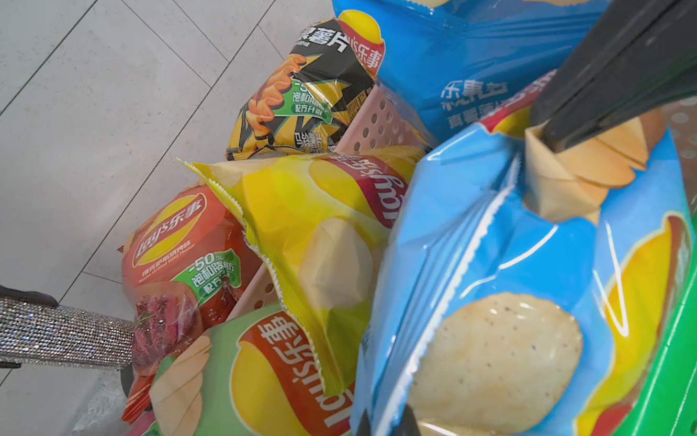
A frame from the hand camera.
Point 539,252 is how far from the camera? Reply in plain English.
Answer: Point 539,252 sits 0.085 m from the camera.
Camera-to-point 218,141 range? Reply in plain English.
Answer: The depth of point 218,141 is 0.473 m.
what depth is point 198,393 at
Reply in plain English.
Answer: From where the picture was taken, point 198,393 is about 0.180 m away.
